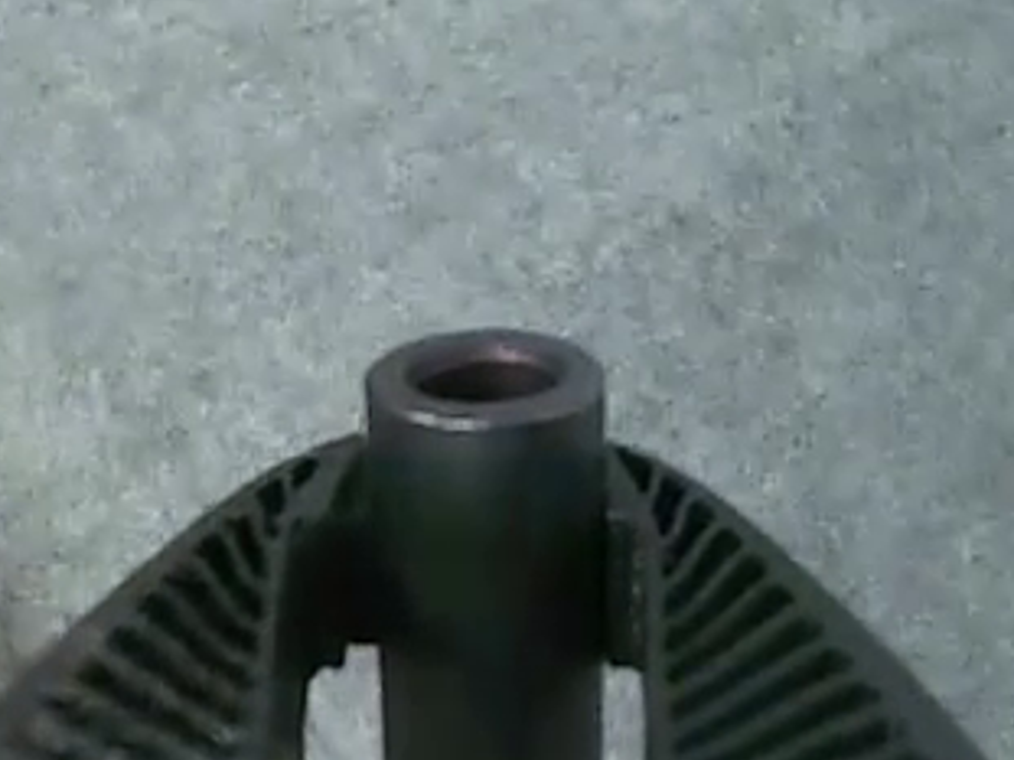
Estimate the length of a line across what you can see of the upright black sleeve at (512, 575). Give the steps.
Physical size ≈ 2.0 cm
Edges: (373, 575), (604, 575)
Size in the image = 604 − 373 = 231 px
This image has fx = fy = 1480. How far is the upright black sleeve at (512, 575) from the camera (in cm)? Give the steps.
Distance from the camera = focal length × physical size ÷ size in the image = 1480 × 2.0 ÷ 231 = 12.8 cm
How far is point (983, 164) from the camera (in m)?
0.389
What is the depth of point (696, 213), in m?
0.386
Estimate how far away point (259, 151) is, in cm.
39.5
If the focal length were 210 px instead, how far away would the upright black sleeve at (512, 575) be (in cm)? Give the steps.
Distance from the camera = focal length × physical size ÷ size in the image = 210 × 2.0 ÷ 231 = 1.8 cm
